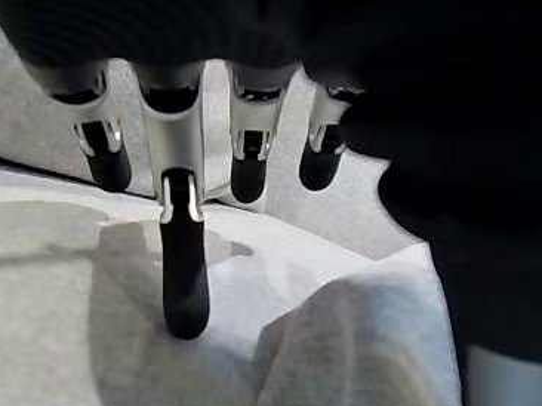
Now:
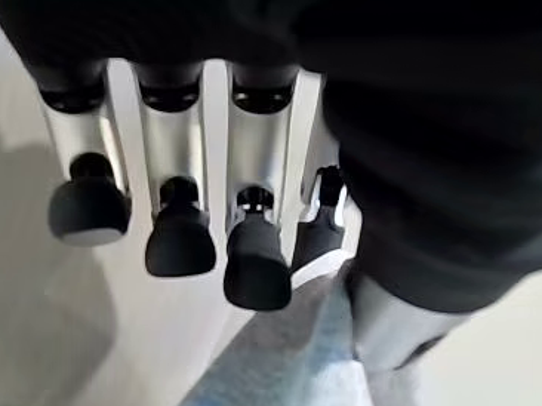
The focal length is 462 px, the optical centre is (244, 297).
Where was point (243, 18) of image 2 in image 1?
on the gripper
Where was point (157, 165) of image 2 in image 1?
moved
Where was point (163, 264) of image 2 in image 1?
moved
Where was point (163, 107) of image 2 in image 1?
on the gripper
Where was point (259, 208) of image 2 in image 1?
moved
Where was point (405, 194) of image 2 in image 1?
on the gripper
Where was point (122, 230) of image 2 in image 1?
moved
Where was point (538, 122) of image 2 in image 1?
on the gripper
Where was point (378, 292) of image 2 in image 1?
on the gripper
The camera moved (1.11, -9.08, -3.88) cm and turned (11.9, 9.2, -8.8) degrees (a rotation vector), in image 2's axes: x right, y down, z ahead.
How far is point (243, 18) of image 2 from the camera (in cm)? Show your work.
Match in image 1: it moves with the camera, so can't triangulate
Depth by eye ≈ 6.6 cm
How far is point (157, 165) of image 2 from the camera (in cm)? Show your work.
Match in image 1: it moved, so can't triangulate
Depth by eye ≈ 13.6 cm
